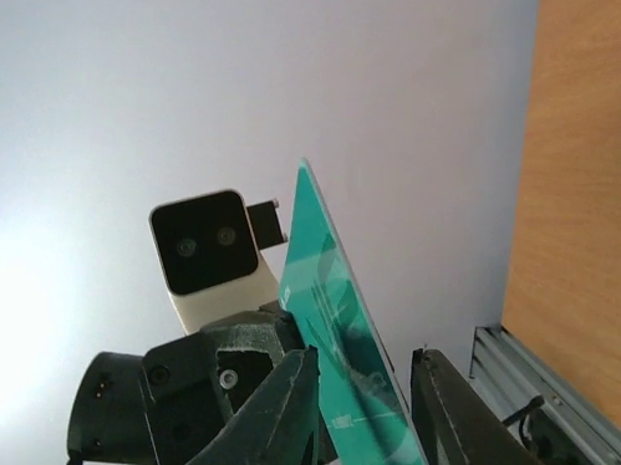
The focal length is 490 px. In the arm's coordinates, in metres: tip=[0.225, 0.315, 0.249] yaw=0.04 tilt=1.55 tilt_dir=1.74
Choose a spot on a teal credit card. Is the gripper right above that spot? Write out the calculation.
Teal credit card: at (362, 404)
Spot straight below the gripper: (371, 376)
Offset right in the picture ≈ -0.014 m
Offset up in the picture ≈ 0.004 m
Picture right, in the arm's axes = (cos(yaw), sin(yaw)) = (cos(0.04), sin(0.04)) = (0.999, 0.040)
Picture up, in the arm's axes = (-sin(yaw), cos(yaw)) = (-0.040, 0.999)
Move = offset right * picture right + offset up * picture up = -0.014 * (0.999, 0.040) + 0.004 * (-0.040, 0.999) = (-0.014, 0.003) m
Goal = tip + move = (0.225, 0.315) + (-0.014, 0.003) = (0.211, 0.318) m
Distance to move = sqrt((-0.014)^2 + 0.003^2) = 0.014 m
Lined up (within 0.02 m)? 0.014 < 0.02, so yes
